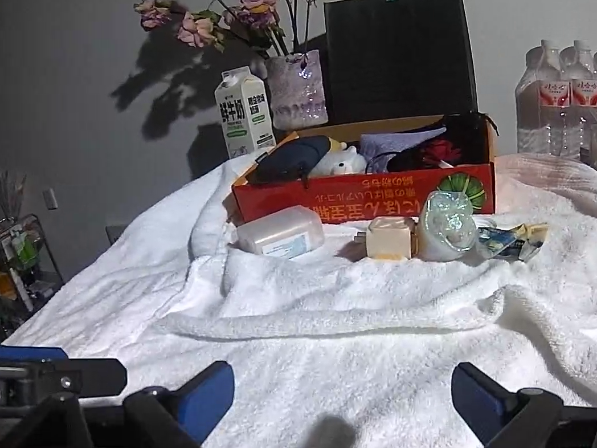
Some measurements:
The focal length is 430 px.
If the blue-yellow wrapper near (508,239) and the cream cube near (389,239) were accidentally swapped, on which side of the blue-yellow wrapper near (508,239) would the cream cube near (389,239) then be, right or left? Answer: right
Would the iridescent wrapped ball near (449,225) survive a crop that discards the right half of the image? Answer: no
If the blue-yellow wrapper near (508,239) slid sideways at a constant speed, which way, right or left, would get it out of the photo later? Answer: left
